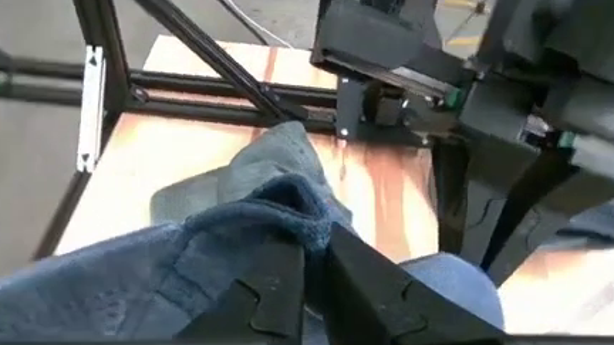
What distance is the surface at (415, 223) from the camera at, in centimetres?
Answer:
~55.1 centimetres
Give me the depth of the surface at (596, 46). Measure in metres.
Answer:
~0.150 metres
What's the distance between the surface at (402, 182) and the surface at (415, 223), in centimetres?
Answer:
~6.1 centimetres
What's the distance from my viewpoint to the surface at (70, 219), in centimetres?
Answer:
~50.5 centimetres
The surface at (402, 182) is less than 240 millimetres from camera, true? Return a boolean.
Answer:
false
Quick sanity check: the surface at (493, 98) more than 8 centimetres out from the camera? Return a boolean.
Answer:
true
